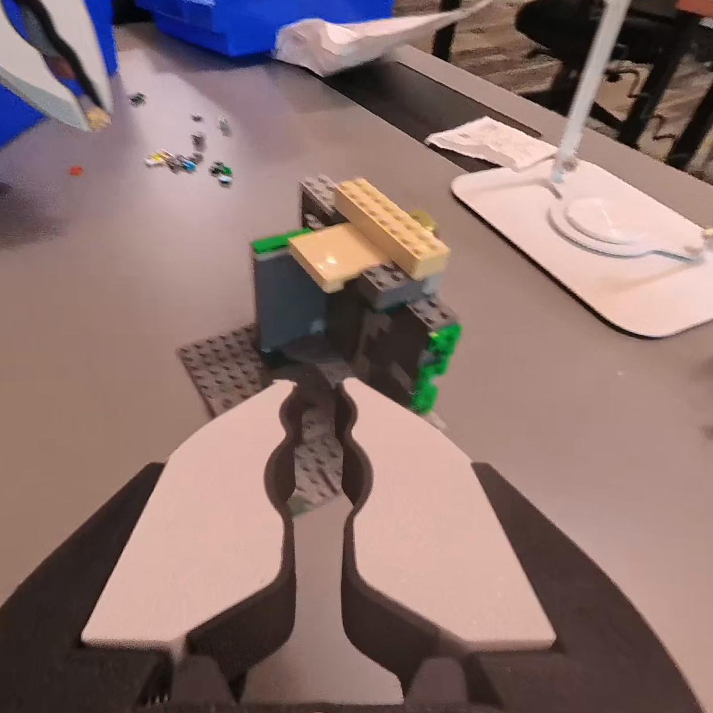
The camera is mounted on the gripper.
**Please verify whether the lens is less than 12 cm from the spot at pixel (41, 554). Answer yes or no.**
no

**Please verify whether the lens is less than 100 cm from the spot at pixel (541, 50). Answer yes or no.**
no

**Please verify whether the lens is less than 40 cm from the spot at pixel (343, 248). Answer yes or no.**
yes

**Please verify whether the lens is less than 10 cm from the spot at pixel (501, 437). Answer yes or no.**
no

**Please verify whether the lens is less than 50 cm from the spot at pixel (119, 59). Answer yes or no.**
no

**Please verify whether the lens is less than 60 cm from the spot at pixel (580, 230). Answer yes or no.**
yes

